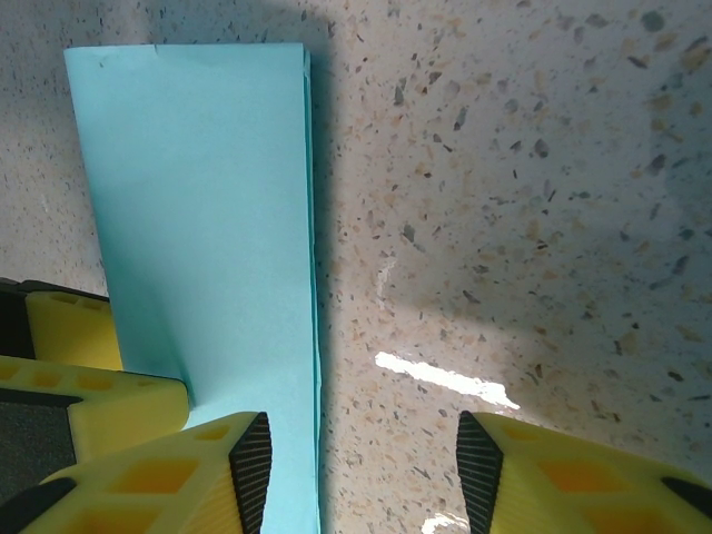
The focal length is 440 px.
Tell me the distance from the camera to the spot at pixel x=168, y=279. Roughly 5.6 inches.
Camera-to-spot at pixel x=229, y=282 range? That's 5.3 inches.
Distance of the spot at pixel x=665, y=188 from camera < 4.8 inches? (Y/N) Y
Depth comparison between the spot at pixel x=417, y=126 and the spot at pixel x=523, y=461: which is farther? The spot at pixel x=417, y=126 is the farther one.
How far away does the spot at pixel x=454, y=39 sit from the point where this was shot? Somewhere near 3.4 inches.
